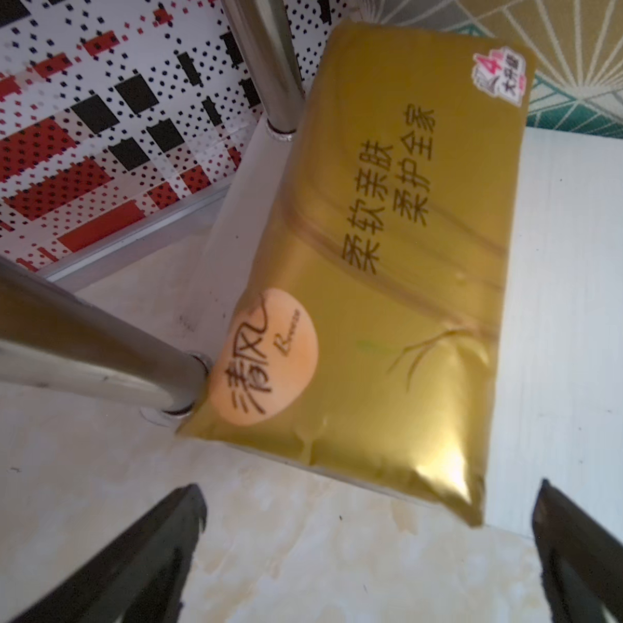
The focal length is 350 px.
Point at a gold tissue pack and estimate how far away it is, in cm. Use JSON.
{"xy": [354, 373], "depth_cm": 8.5}
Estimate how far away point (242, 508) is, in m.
0.208
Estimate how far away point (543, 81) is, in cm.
17.6
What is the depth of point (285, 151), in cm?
21.5
